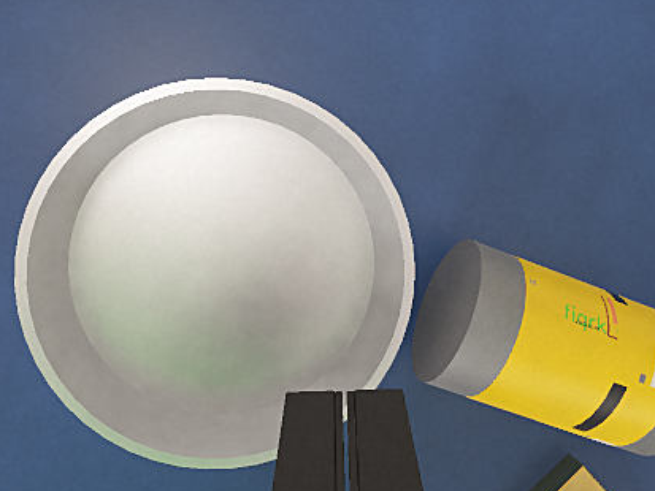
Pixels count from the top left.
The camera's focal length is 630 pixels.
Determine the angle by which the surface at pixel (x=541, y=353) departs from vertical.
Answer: ~87°
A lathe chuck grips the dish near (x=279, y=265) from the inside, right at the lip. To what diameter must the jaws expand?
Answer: ~11.0 centimeters
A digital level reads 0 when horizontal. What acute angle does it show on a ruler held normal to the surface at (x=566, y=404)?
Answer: ~56°
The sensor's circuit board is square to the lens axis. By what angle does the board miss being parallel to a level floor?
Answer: ~8°
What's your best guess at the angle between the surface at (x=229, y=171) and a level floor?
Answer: ~0°
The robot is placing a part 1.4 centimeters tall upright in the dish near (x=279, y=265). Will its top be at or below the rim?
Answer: yes
